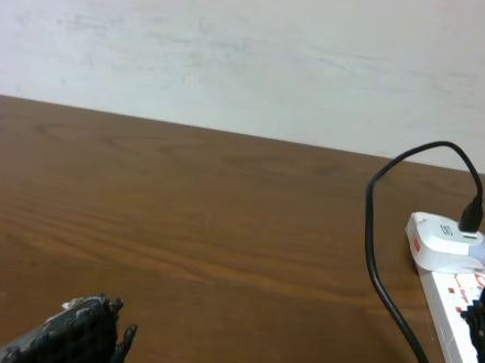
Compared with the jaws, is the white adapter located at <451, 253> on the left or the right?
Going by the photo, right.
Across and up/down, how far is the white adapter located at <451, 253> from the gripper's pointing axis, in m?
Go 0.151 meters right and 0.112 meters down.
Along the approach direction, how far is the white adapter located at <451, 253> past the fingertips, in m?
Around 0.205 meters to go.
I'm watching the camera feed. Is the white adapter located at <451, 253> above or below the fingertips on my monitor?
The white adapter located at <451, 253> appears above the fingertips in the picture.
